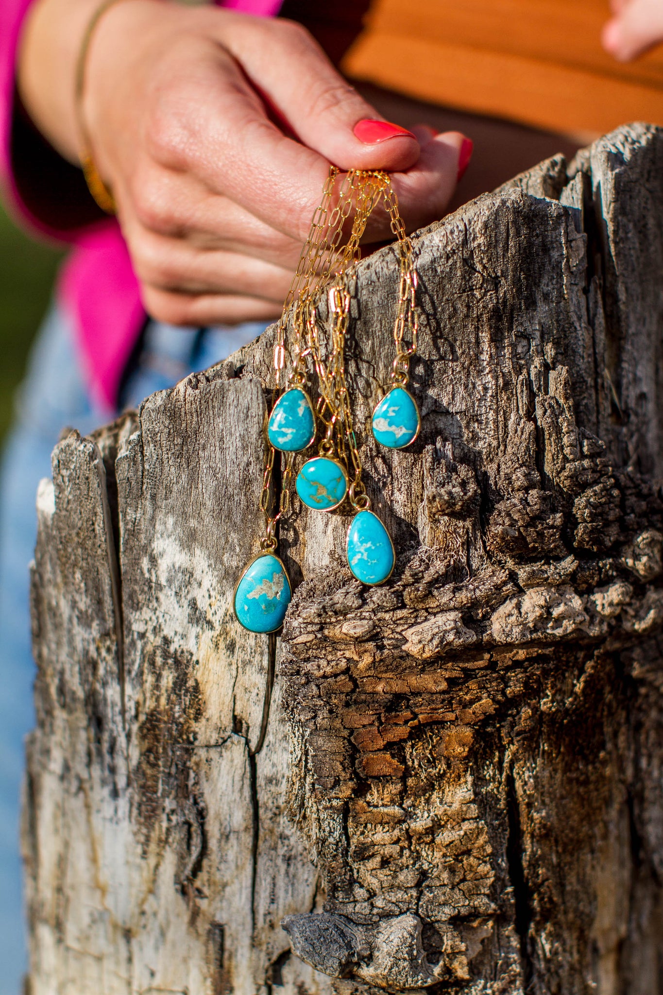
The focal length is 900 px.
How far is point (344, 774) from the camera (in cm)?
23.6
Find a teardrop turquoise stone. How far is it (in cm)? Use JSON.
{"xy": [263, 594], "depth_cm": 23.7}
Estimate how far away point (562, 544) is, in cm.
23.8
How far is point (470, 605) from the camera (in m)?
0.230
